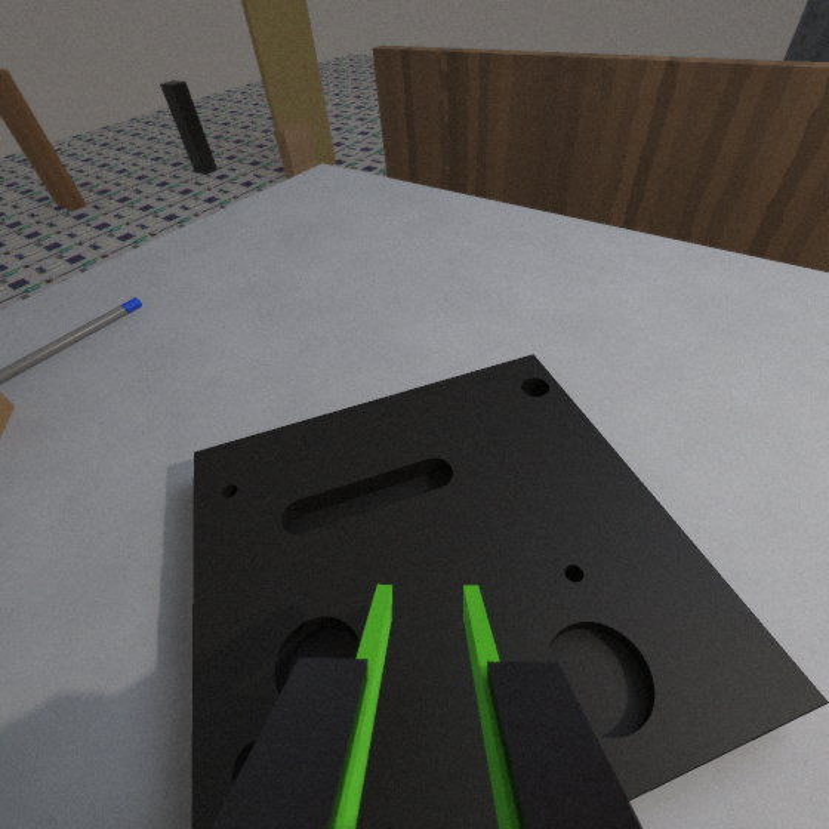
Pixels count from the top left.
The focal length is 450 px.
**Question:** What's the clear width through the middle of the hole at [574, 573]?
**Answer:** Around 0.008m

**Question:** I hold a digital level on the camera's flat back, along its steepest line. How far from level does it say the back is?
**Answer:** Around 43°

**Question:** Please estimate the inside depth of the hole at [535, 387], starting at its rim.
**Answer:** Around 0.011m

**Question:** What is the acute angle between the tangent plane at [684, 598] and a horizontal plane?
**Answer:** Around 0°

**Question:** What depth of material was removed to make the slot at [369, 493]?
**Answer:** Around 0.013m

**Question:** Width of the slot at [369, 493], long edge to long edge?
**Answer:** Around 0.019m

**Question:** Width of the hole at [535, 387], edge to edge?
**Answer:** Around 0.016m

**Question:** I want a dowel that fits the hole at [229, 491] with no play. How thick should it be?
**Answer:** Around 0.008m

